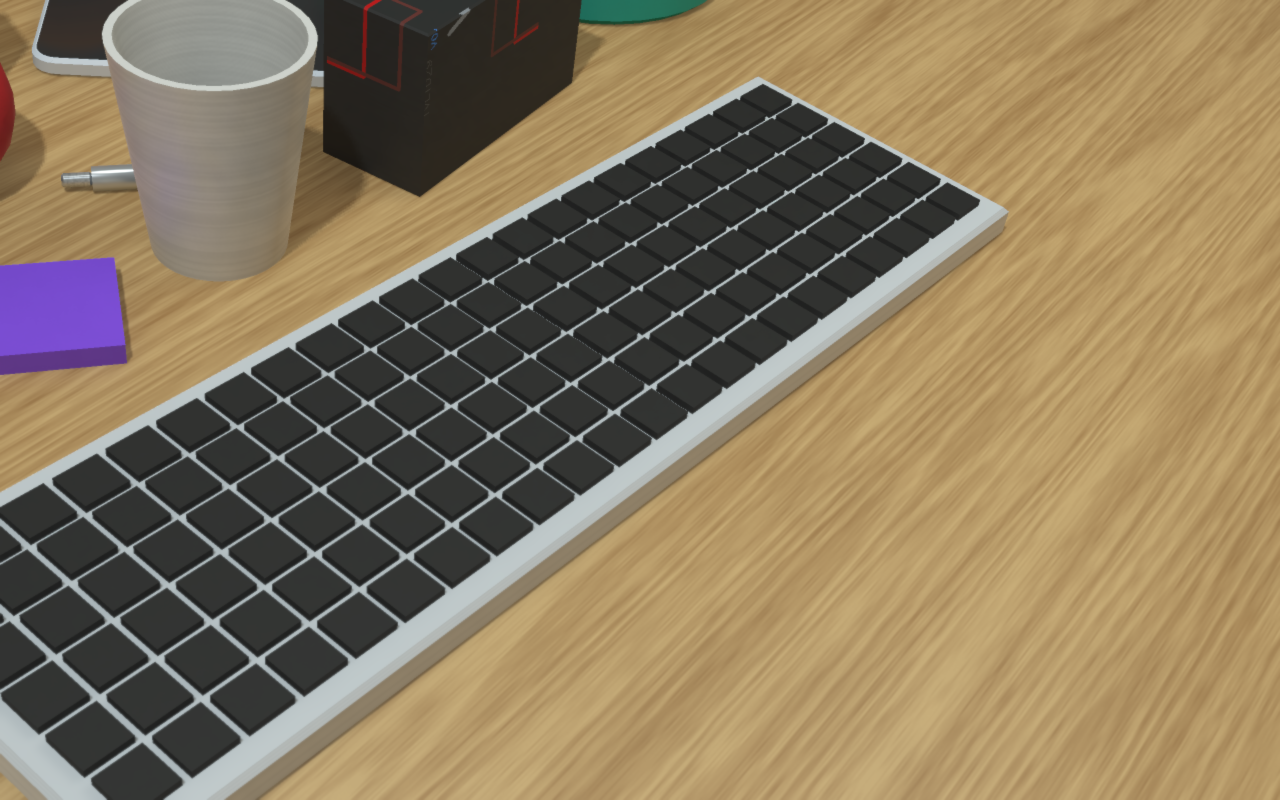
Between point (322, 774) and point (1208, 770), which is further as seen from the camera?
point (1208, 770)

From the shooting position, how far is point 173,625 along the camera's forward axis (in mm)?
474

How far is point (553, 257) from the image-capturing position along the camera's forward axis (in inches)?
24.51

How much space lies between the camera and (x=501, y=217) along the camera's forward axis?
64.3 centimetres

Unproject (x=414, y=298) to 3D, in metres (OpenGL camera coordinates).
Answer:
(-0.079, 0.035, -0.595)

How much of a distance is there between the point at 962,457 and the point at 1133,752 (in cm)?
12.7

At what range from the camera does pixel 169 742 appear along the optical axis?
445mm

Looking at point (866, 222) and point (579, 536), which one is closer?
point (579, 536)

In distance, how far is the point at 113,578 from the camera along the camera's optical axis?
1.587 ft

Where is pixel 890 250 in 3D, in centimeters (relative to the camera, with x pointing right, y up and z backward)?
(9.6, 5.7, -65.3)

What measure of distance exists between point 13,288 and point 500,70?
0.208 meters

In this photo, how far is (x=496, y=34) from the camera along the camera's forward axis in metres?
0.666

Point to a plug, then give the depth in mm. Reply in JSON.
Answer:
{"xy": [102, 178], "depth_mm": 639}

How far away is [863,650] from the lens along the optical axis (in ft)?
1.714

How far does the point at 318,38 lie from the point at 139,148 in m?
0.171

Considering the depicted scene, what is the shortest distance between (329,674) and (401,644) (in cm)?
2.3

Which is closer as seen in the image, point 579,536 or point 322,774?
point 322,774

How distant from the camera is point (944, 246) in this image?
66.5cm
